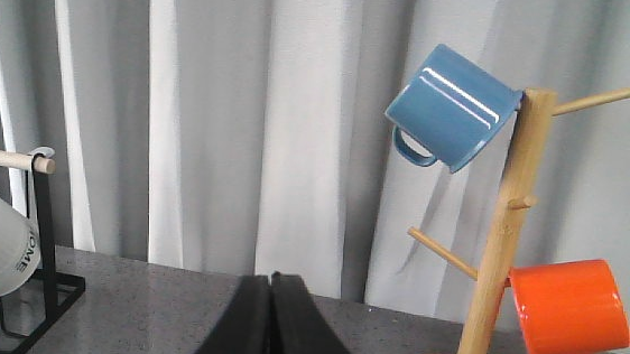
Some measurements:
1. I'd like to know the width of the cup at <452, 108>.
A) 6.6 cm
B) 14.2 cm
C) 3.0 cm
A
